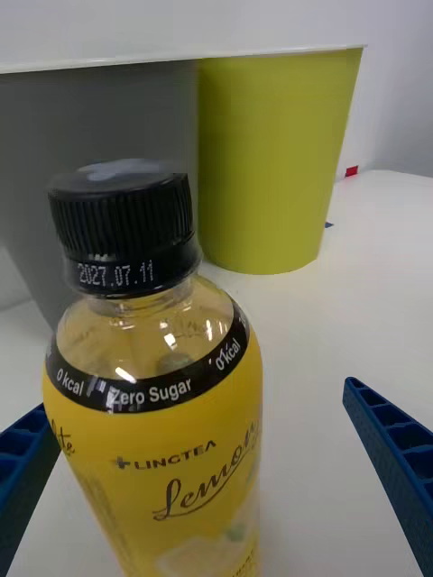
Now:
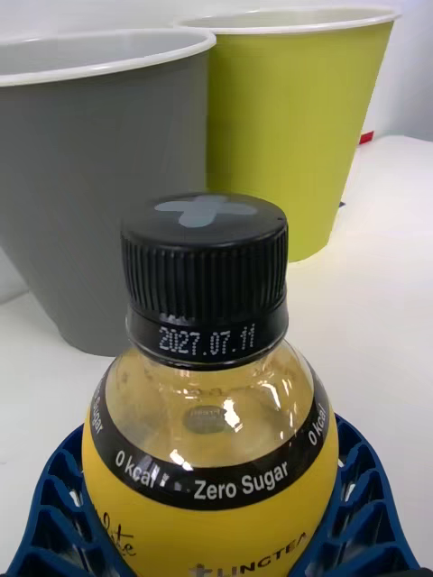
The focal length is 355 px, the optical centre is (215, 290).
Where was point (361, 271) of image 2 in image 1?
[348, 282]
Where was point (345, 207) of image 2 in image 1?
[332, 228]
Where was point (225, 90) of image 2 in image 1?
[213, 106]
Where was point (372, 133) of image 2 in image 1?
[357, 167]
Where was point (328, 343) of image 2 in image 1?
[316, 345]
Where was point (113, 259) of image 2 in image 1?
hidden
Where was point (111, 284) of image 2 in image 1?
hidden
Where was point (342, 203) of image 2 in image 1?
[329, 223]
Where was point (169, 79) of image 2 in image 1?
[157, 79]
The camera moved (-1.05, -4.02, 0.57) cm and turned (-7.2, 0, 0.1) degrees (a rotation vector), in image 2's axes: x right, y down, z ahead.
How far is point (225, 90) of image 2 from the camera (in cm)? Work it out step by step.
In image 1: (213, 106)
Lens distortion: small
Without the rotation = (213, 106) rotated by (7.2, 0, -0.1) degrees = (212, 45)
Parallax in y = 45 − 90 = -45 px
Pixels from centre = 45 − 290 = -245 px
Depth = (focal length × move down − pixels from centre × move ahead) / parallax = (355 × (-4.02) − (-245) × 0.57) / (-45) = (-1427.1 − (-139.65)) / (-45) = -1287.45 / (-45) = 28.6 cm
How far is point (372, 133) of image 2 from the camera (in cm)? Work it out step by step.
In image 1: (357, 167)
Lens distortion: small
Without the rotation = (357, 167) rotated by (7.2, 0, -0.1) degrees = (364, 114)
Parallax in y = 114 − 133 = -19 px
Pixels from centre = 114 − 290 = -176 px
Depth = (focal length × move down − pixels from centre × move ahead) / parallax = (355 × (-4.02) − (-176) × 0.57) / (-19) = (-1427.1 − (-100.32)) / (-19) = -1326.78 / (-19) = 69.8 cm
